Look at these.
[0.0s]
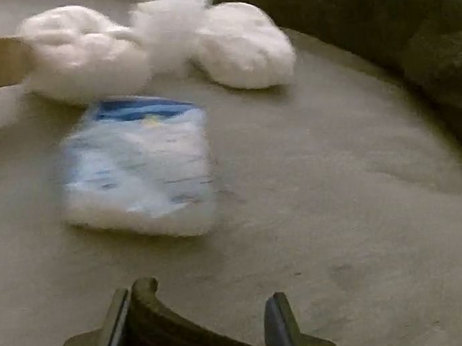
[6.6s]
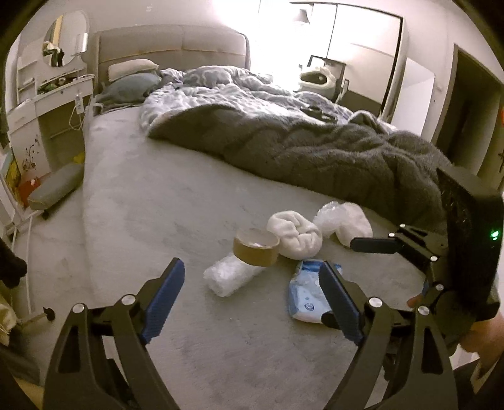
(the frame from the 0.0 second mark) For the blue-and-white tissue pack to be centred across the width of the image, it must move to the right.
